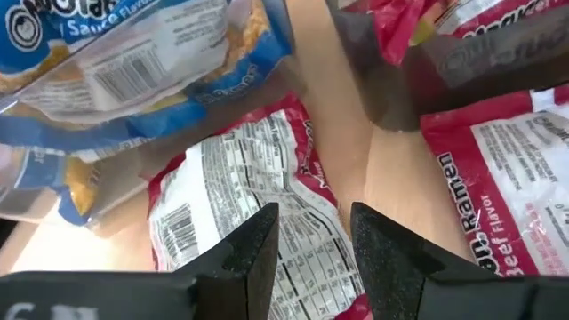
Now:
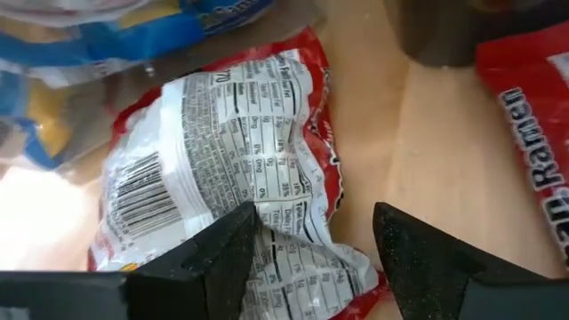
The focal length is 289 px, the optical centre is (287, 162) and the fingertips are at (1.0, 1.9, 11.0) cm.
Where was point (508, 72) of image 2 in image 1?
[443, 138]
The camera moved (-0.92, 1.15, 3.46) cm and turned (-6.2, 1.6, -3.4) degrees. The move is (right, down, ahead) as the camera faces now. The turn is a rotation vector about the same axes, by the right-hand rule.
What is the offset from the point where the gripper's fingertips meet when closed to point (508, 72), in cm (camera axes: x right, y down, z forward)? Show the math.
In image 1: (443, 138)
Lens distortion: small
Without the rotation = (443, 138) rotated by (6.2, -1.6, 3.4) degrees = (437, 116)
Shift in x = 437 - 508 = -71 px
Pixels from centre = 437 - 287 = 150 px
Depth = (focal length * move right - pixels from centre * move ahead) / shift = (289 * (-0.92) - 150 * 3.46) / (-71) = (-265.88 - 519) / (-71) = -784.88 / (-71) = 11.1 cm
Right of the camera ≈ 8.7 cm
Down from the camera ≈ -3.5 cm
From the fingertips = (right, down, depth) - fingertips = (8.7, -3.5, 11.1) - (1.0, 1.9, 11.0) = (7.7, -5.4, 0.1) cm
Would the fingertips close on that exact spot? no
